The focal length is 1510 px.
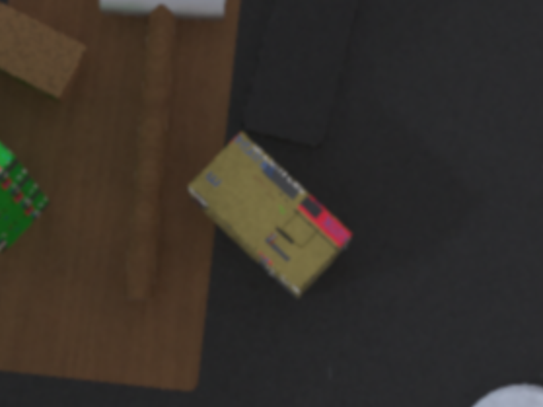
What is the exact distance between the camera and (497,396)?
128.2 cm

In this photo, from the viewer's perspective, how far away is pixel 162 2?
4.352 feet

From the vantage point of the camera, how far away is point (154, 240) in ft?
4.254

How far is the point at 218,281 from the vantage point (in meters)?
1.312

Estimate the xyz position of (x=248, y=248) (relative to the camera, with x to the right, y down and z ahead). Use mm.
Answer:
(-20, 38, 1284)

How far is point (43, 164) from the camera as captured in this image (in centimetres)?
132.7

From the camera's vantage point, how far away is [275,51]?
52.72 inches

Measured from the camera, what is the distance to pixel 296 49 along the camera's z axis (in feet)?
4.395

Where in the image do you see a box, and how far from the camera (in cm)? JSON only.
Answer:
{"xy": [269, 215], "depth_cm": 125.1}

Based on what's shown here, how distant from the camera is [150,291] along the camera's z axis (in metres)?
1.289
